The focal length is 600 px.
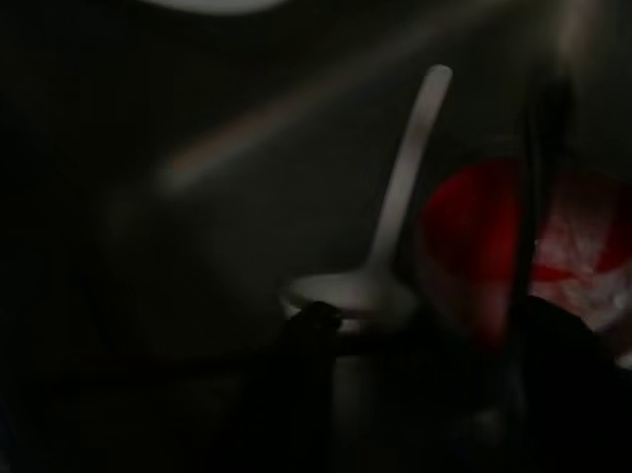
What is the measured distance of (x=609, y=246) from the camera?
18.3cm

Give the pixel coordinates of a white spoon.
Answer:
(383, 248)

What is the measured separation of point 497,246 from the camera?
0.203 meters

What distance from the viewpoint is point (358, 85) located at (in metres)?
0.320

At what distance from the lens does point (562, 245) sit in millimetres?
186

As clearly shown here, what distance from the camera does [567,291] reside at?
0.588ft

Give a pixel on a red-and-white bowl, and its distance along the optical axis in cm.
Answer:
(557, 262), 18.4 cm

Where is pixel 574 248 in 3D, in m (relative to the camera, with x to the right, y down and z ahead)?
(0.082, 0.004, 0.185)

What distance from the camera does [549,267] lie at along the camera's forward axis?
184 mm

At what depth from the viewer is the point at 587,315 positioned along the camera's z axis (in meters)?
0.175

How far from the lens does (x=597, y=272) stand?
18.0 centimetres

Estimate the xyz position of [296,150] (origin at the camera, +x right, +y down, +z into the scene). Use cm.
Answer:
(-0.9, -4.3, 30.1)
